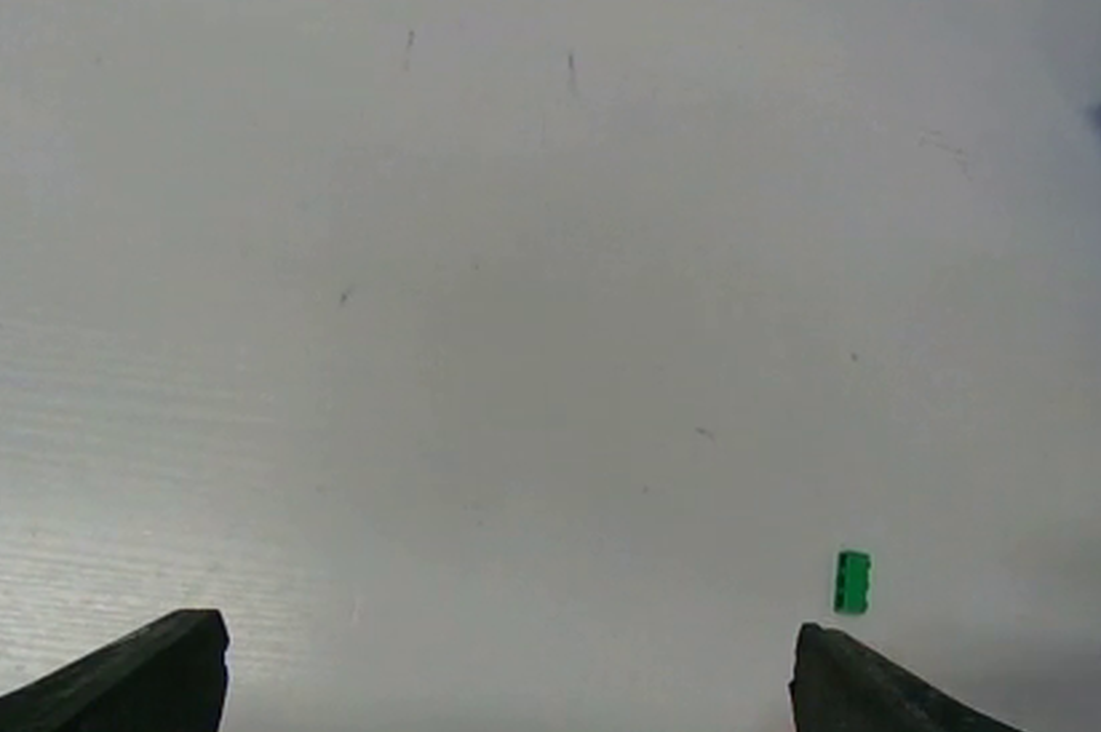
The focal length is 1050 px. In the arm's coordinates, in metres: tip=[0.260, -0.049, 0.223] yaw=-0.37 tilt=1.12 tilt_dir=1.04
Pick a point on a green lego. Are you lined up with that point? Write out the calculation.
Green lego: at (851, 567)
Where the gripper would land if it went straight down: (333, 701)
Gap right in the image ≈ 0.196 m
Gap up in the image ≈ 0.054 m
Image right, in the arm's axes = (cos(yaw), sin(yaw)) = (cos(-0.37), sin(-0.37)) = (0.932, -0.362)
Image up, in the arm's axes = (-sin(yaw), cos(yaw)) = (0.362, 0.932)
Move = gap right × image right + gap up × image up = 0.196 × (0.932, -0.362) + 0.054 × (0.362, 0.932) = (0.202, -0.021) m
Target = tip + move = (0.260, -0.049) + (0.202, -0.021) = (0.462, -0.070) m
Distance to move = √(0.202² + (-0.021)²) = 0.203 m
Lined up (within 0.02 m)? 0.203 ≥ 0.02, so no
